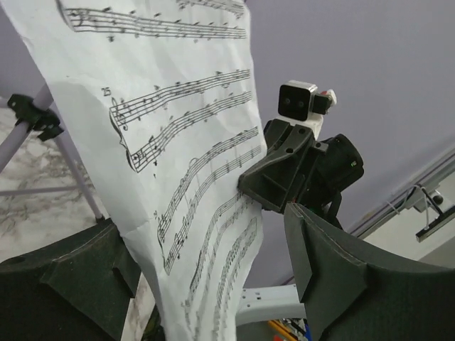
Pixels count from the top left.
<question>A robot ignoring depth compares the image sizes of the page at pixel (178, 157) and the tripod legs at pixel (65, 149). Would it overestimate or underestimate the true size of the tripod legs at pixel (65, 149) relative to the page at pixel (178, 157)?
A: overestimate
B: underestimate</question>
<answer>B</answer>
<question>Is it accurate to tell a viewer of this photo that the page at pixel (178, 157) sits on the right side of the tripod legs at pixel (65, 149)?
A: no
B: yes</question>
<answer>B</answer>
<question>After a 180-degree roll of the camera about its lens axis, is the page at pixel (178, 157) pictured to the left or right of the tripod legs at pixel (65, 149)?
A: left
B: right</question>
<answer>A</answer>
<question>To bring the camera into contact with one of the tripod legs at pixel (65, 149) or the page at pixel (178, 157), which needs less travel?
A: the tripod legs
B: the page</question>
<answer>B</answer>
